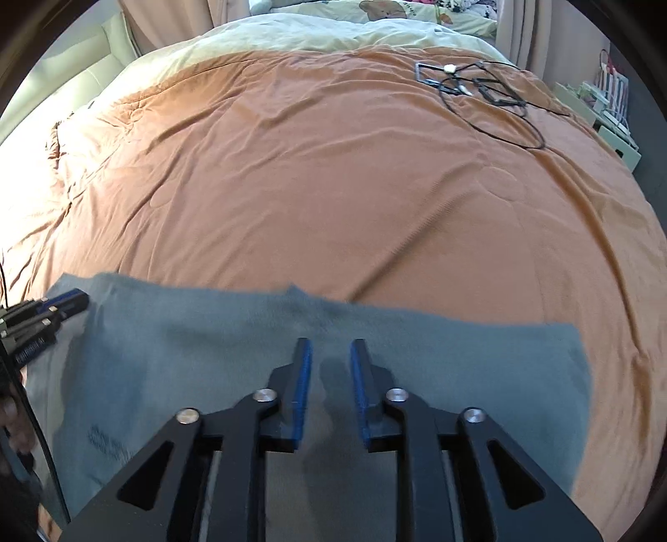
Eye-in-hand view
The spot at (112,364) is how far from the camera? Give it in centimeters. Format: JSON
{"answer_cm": 14.5}
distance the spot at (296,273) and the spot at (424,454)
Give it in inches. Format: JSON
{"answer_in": 5.2}
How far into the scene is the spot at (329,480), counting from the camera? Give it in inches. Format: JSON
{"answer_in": 4.2}
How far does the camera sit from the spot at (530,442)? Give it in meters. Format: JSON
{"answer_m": 0.099}
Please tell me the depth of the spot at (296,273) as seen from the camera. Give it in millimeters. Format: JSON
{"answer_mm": 168}
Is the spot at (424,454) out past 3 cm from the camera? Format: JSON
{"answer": true}
